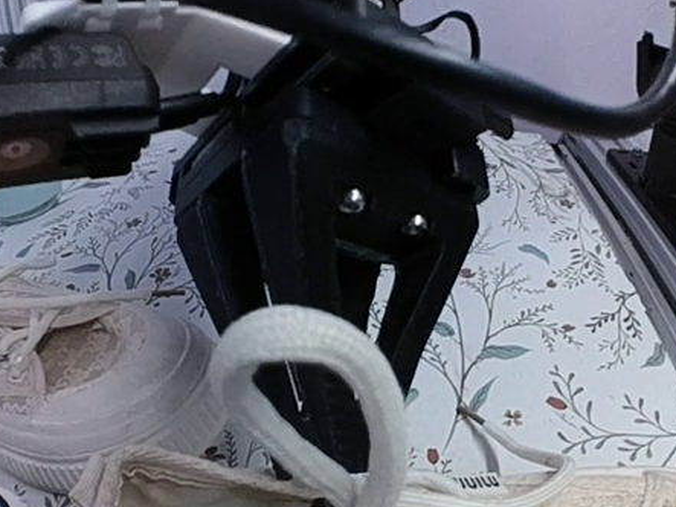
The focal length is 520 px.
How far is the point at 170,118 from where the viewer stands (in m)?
0.126

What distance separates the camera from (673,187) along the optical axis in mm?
380

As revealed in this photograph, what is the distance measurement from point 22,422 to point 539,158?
489 millimetres

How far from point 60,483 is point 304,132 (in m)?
0.186

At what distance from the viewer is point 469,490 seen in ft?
0.404

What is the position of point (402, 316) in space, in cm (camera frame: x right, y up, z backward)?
(1.6, -1.6, -13.1)

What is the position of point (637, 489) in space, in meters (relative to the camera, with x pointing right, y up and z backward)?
(0.098, -0.078, -0.140)

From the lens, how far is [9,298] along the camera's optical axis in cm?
22.9

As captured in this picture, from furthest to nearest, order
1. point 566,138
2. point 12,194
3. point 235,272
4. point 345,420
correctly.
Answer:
point 566,138 → point 12,194 → point 235,272 → point 345,420

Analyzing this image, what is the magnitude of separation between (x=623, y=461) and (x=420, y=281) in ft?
0.508

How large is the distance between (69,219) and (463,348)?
35.6 cm

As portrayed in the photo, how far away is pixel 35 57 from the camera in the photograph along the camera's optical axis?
0.088 meters

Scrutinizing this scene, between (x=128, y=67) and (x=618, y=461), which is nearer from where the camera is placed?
(x=128, y=67)

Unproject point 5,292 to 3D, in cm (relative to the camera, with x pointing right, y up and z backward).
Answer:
(-17.2, -2.0, -23.2)

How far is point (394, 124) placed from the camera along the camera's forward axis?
0.410ft

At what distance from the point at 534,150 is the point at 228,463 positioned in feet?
1.435

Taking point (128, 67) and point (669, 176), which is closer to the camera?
point (128, 67)

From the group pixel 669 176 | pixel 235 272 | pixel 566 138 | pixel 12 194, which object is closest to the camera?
pixel 235 272

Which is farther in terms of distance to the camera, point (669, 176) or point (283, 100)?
point (669, 176)

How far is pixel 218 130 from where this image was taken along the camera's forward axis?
0.473 ft

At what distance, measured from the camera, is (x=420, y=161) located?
0.437 ft

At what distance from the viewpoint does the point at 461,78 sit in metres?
0.070

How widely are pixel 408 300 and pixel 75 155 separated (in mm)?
88
